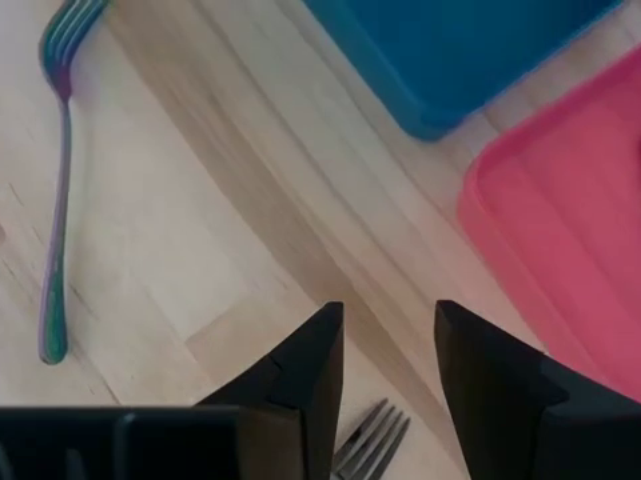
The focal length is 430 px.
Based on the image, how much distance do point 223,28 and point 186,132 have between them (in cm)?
6.4

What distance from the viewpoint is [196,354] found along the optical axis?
9.36 inches

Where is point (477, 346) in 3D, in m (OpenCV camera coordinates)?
(0.029, 0.019, 0.077)

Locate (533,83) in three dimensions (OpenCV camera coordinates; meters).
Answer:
(0.122, -0.090, 0.238)

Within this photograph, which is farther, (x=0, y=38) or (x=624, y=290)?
(x=0, y=38)

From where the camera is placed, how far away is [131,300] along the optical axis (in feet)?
0.80

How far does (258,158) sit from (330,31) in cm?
8.2

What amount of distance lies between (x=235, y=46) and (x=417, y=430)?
236 millimetres

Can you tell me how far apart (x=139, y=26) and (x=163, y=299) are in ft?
0.52

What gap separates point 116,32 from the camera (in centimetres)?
25.7

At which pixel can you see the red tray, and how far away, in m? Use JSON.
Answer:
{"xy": [598, 234], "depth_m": 0.227}

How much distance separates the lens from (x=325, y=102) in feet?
0.80

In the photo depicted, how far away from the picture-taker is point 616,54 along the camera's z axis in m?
0.23

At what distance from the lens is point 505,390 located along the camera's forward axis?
0.07 m

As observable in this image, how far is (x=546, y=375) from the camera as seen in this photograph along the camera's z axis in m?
0.07

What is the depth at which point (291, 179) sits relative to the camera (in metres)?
0.24

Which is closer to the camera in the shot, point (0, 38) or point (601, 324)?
point (601, 324)

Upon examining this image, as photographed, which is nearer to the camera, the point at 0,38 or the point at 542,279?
the point at 542,279
